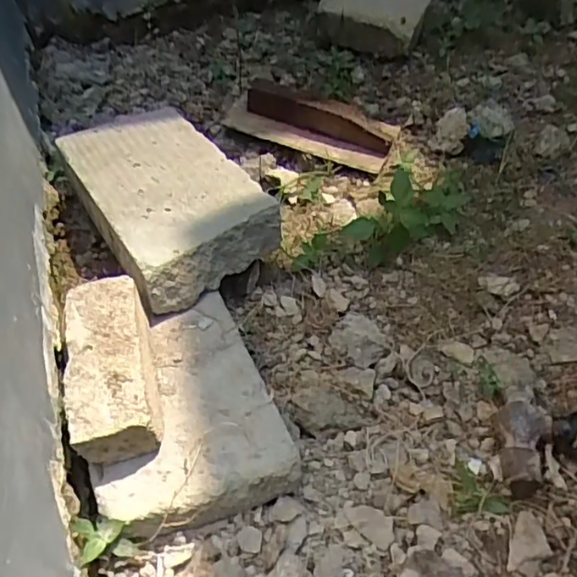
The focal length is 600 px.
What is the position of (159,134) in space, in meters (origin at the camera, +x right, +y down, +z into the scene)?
(-0.197, -0.236, 0.908)

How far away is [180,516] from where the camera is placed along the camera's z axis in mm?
578

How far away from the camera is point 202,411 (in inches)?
24.92

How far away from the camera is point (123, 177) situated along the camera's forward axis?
2.728ft

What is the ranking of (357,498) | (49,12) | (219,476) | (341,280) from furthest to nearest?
(49,12) → (341,280) → (357,498) → (219,476)

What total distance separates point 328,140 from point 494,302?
15.87 inches

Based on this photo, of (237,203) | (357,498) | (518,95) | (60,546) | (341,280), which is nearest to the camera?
(60,546)

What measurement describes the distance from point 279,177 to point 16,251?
1.450 ft

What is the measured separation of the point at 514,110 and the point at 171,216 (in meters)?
0.622

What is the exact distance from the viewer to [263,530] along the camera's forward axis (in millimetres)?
609

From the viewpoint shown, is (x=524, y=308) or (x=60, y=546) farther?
(x=524, y=308)

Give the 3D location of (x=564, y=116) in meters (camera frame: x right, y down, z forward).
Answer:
(0.466, -0.290, 1.002)

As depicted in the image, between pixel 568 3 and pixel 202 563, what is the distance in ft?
3.669

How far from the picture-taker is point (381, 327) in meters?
0.784

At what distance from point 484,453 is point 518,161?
1.637 ft

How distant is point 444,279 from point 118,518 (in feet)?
1.687

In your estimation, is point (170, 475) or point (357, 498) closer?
point (170, 475)

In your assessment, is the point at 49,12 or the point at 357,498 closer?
the point at 357,498

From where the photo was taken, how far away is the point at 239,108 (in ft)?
3.372

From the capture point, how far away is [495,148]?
93.1 centimetres

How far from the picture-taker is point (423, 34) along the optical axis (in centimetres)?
114.6

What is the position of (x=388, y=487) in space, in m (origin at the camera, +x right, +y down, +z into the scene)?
(0.107, 0.213, 0.641)

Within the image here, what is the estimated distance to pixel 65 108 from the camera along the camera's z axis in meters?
1.093
